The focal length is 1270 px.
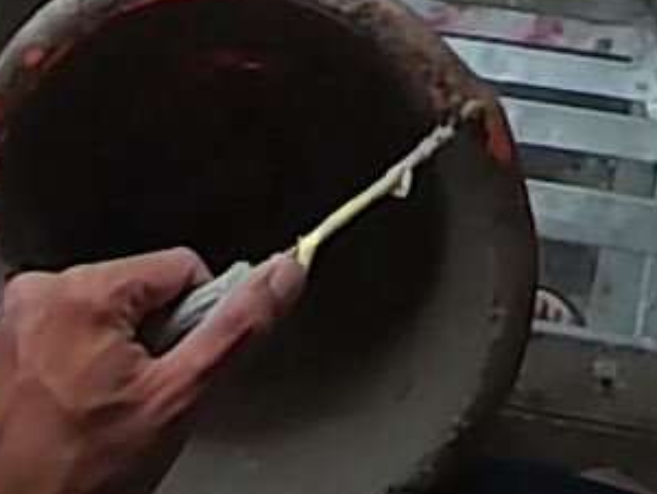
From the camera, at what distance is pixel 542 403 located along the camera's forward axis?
857 millimetres

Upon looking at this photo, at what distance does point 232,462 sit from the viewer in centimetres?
69.2

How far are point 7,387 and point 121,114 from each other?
49.7 centimetres

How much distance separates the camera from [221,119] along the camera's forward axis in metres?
0.925

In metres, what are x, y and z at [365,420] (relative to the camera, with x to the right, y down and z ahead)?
(0.020, 0.095, 0.709)

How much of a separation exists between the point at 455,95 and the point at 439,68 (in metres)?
0.015

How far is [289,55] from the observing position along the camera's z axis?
924 mm

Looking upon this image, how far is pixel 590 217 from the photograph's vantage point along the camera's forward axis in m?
1.178

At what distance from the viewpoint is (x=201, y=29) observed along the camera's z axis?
2.913 feet

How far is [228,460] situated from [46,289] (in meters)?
0.294

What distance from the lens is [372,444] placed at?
694mm

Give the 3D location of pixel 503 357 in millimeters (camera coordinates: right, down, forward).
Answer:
(85, 54, 633)

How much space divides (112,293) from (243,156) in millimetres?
537

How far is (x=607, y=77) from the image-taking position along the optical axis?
5.859ft

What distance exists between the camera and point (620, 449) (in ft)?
2.869

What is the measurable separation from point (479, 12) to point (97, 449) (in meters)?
1.730

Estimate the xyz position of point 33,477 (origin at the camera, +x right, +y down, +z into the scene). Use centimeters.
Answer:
(-9.2, 7.2, 40.1)

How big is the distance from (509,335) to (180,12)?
372mm
